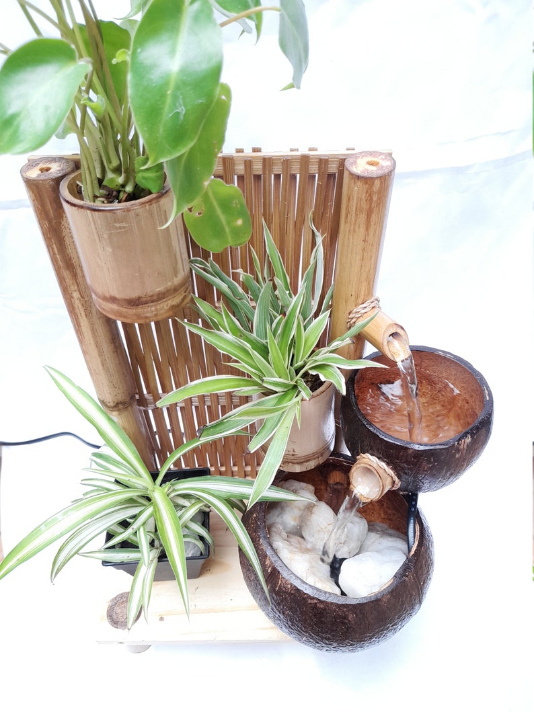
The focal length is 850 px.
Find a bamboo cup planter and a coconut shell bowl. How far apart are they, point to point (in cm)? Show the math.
Bamboo cup planter: at (130, 254), depth ~ 49.3 cm
Coconut shell bowl: at (329, 607), depth ~ 51.3 cm
Difference across the image ~ 24.1 cm
Depth difference = 51.3 - 49.3 = 2.0 cm
Straight-line distance = sqrt(difference across the image**2 + depth difference**2) = sqrt(24.1**2 + 2.0**2) = 24.2 cm
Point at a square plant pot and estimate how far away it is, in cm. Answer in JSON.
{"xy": [163, 559], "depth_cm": 59.4}
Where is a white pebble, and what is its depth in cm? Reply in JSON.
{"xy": [301, 559], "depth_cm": 55.8}
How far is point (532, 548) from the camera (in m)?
0.700
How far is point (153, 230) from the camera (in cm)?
49.1
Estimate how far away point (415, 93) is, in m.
0.674
